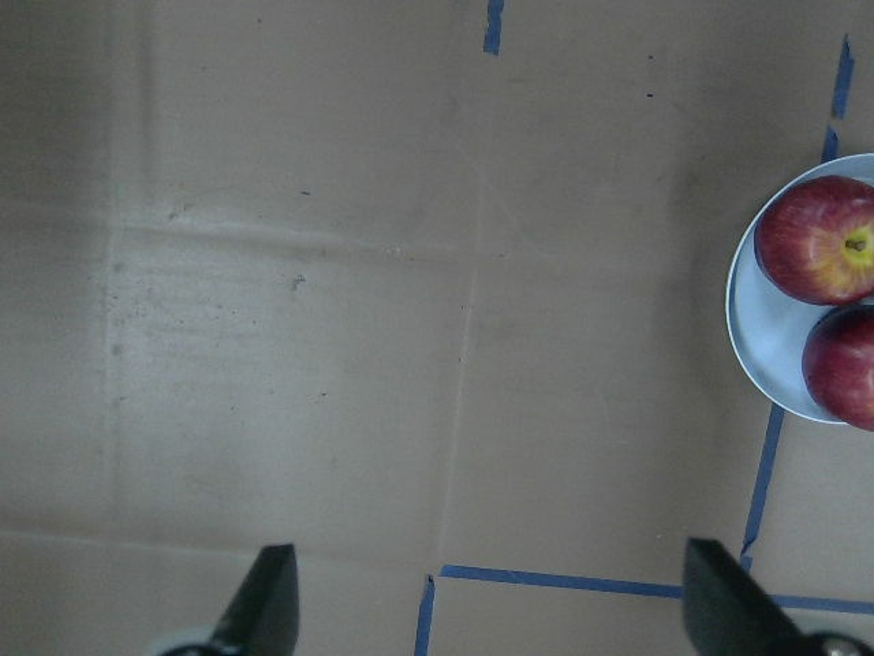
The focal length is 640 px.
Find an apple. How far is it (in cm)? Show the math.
Position in the image: (814, 233)
Opposite edges: (813, 179), (813, 304)
Size in the image = 304 − 179 = 125 px
Actual size ≈ 7.6 cm
Distance from the camera = focal length × actual size ÷ size in the image = 640 × 7.6 ÷ 125 = 38.9 cm
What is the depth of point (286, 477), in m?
0.467
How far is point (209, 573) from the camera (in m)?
0.479
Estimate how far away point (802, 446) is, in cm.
46.6
